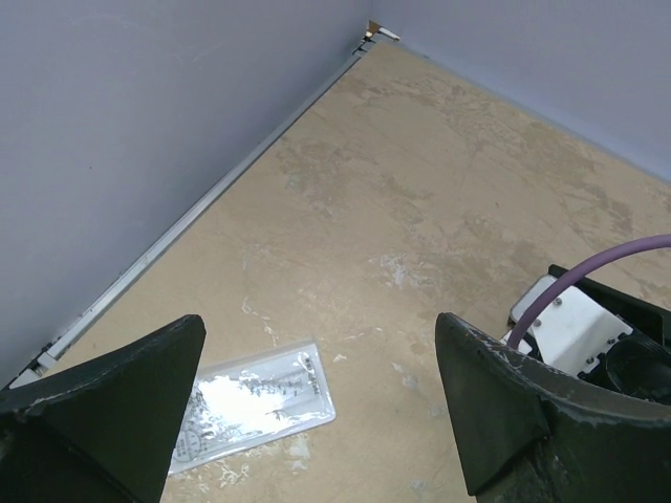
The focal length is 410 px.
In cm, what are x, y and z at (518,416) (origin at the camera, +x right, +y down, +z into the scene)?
(3.6, 3.3, 8.2)

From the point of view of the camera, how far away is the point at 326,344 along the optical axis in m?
0.410

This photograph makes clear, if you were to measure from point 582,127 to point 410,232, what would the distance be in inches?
13.69

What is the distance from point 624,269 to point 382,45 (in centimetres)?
47.4

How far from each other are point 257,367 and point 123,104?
0.263 m

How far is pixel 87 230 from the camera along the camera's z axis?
0.383 m

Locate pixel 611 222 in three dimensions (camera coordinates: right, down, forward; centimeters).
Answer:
(35.2, -4.2, 52.4)

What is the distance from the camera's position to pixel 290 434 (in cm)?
36.7

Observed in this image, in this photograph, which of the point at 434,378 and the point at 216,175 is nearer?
the point at 434,378

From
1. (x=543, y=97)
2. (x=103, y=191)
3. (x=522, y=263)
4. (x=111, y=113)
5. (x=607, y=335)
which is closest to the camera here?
(x=607, y=335)

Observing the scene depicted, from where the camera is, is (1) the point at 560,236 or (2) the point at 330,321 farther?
(1) the point at 560,236

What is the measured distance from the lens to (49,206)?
1.097 ft

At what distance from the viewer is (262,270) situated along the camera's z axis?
44.0 centimetres

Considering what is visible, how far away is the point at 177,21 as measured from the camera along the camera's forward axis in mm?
347

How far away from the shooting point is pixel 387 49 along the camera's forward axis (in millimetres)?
640

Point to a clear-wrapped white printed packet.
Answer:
(252, 403)

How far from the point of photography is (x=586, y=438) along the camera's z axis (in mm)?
60

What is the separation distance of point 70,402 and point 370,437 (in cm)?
34.2
